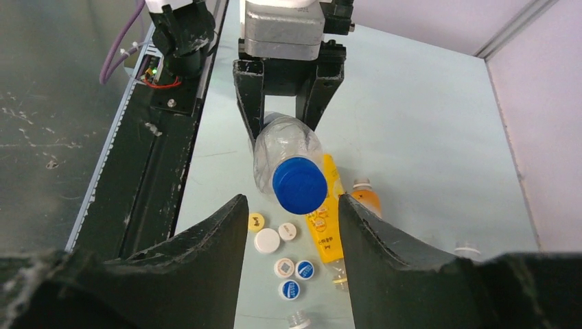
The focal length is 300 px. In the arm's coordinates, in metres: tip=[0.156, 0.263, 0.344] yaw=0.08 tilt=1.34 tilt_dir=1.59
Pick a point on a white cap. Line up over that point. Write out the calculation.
White cap: pixel (267, 240)
Spot straight below the gripper: (283, 211)
Gap right in the picture ≈ 0.040 m (measured parallel to the ground, though from here the point appears left of the landing spot)
Gap up in the picture ≈ 0.044 m (measured parallel to the ground, though from here the point appears below the landing spot)
Picture right, in the arm's axes = (cos(yaw), sin(yaw)) = (cos(0.08), sin(0.08)) = (0.997, 0.080)
Picture up, in the arm's axes = (-sin(yaw), cos(yaw)) = (-0.080, 0.997)
Move = gap right * picture right + gap up * picture up = 0.040 * (0.997, 0.080) + 0.044 * (-0.080, 0.997) = (0.036, 0.047) m
Target = tip + move = (0.156, 0.263) + (0.036, 0.047) = (0.192, 0.310) m
Length of the move = sqrt(0.036^2 + 0.047^2) = 0.059 m
Lined up before the move (within 0.02 m)? 0.059 >= 0.02, so no
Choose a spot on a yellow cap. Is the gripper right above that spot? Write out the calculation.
Yellow cap: pixel (256, 221)
Spot straight below the gripper: (283, 211)
Gap right in the picture ≈ 0.021 m (measured parallel to the ground, though from here the point appears left of the landing spot)
Gap up in the picture ≈ 0.075 m (measured parallel to the ground, though from here the point appears below the landing spot)
Picture right, in the arm's axes = (cos(yaw), sin(yaw)) = (cos(0.08), sin(0.08)) = (0.997, 0.080)
Picture up, in the arm's axes = (-sin(yaw), cos(yaw)) = (-0.080, 0.997)
Move = gap right * picture right + gap up * picture up = 0.021 * (0.997, 0.080) + 0.075 * (-0.080, 0.997) = (0.015, 0.076) m
Target = tip + move = (0.156, 0.263) + (0.015, 0.076) = (0.171, 0.339) m
Length of the move = sqrt(0.015^2 + 0.076^2) = 0.077 m
Lined up (within 0.02 m)? 0.077 >= 0.02, so no
